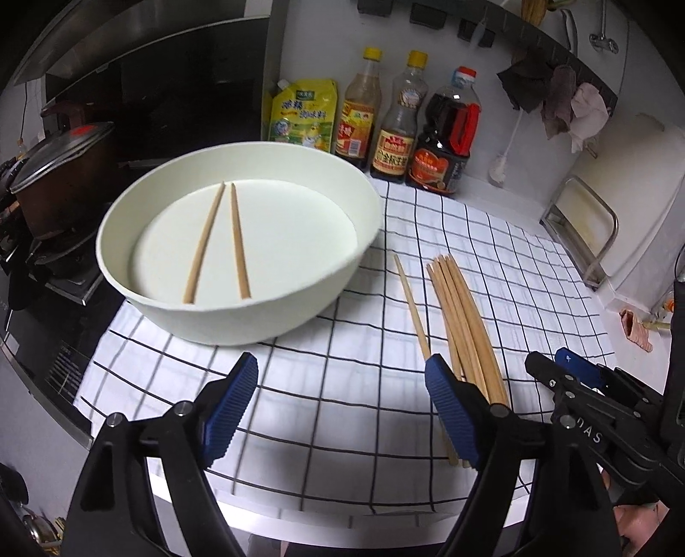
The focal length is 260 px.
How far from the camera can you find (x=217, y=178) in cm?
32.6

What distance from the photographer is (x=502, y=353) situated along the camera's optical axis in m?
0.244

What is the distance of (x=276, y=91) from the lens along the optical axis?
0.396 metres

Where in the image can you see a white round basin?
[240,317]

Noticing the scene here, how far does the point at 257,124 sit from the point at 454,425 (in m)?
0.505

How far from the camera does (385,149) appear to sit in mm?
411

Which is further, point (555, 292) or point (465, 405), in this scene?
point (555, 292)

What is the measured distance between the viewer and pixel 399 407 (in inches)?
7.66

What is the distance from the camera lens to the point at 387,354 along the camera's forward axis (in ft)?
0.746

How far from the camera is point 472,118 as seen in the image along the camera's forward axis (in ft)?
1.043

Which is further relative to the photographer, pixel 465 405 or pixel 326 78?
pixel 326 78

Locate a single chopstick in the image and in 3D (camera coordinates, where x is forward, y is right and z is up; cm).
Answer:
[411, 304], at (26.8, 7.3, -1.8)

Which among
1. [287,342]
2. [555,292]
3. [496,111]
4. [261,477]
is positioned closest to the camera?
[261,477]

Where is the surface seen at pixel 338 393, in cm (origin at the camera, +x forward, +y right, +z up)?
(19.6, -0.2, -8.4)

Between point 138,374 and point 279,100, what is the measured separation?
0.500m

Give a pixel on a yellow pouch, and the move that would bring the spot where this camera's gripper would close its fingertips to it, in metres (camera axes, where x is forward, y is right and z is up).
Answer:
(304, 116), offset (0.295, -0.072, 0.367)

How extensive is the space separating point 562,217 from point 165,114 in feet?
3.161

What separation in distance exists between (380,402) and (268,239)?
7.72 inches

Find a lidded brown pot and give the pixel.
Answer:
[56,176]

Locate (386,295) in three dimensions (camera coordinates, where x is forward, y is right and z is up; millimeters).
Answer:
(273, 47, -8)

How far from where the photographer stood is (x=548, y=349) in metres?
0.256
